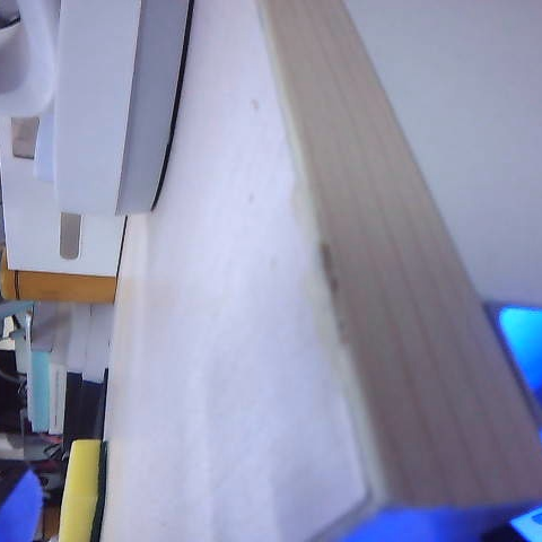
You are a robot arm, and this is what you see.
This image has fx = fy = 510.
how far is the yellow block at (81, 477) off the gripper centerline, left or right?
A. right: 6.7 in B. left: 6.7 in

B.

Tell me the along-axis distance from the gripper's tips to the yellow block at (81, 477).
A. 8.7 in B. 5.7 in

A.

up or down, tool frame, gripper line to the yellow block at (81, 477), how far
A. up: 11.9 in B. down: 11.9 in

B.

